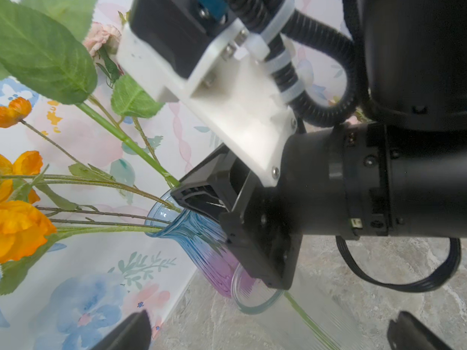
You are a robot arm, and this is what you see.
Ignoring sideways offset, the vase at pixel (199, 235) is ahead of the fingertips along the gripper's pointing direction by 278mm.
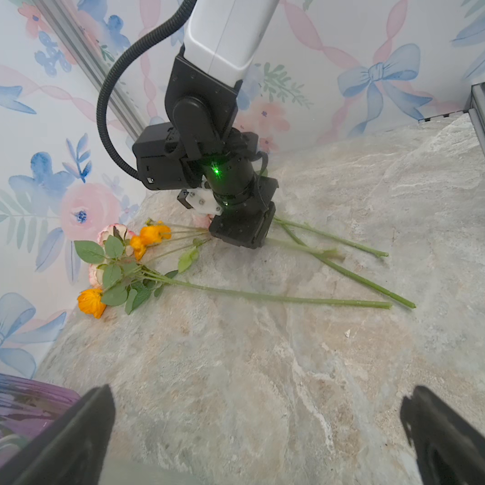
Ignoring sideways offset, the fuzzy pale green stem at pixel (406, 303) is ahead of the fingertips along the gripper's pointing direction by 212mm.
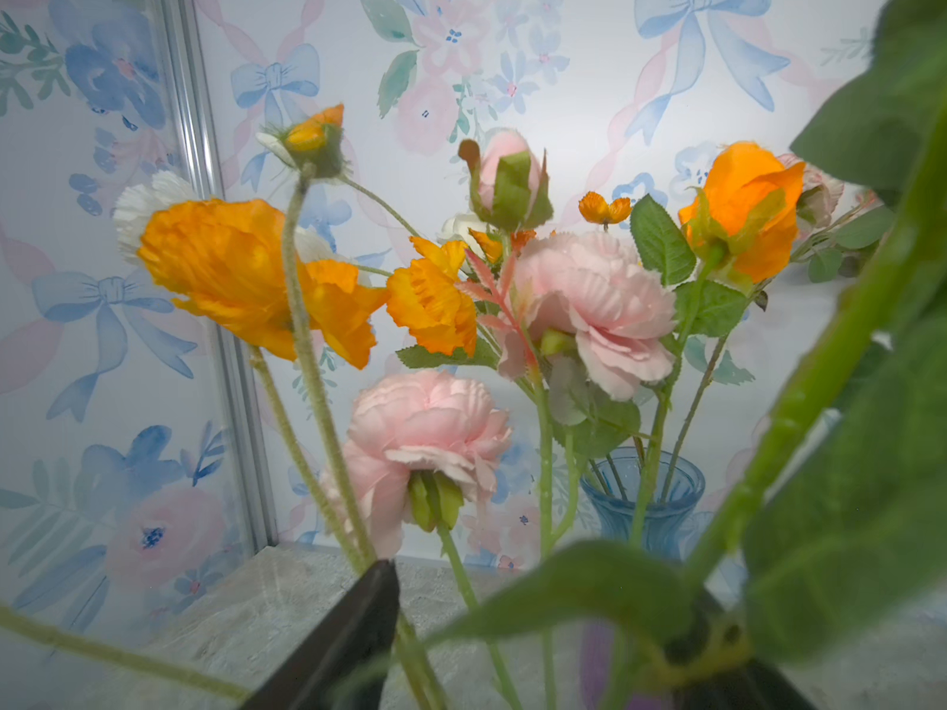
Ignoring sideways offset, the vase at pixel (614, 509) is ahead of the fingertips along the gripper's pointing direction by 157mm.
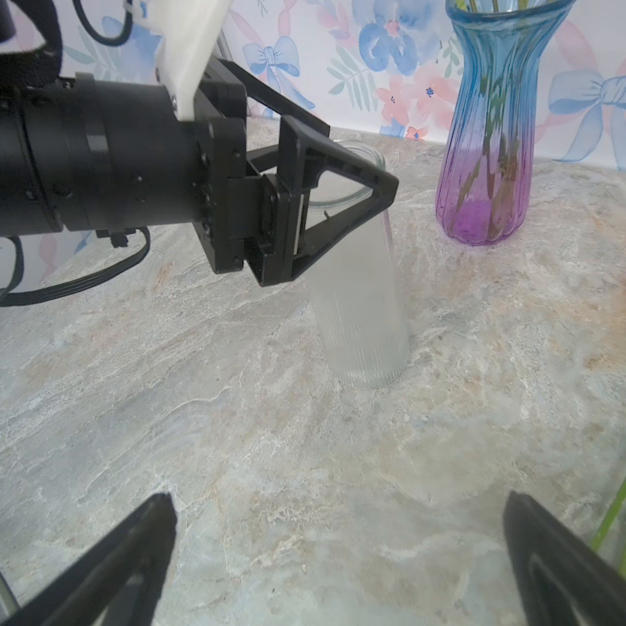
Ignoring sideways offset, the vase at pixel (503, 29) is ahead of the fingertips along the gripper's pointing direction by 261mm.
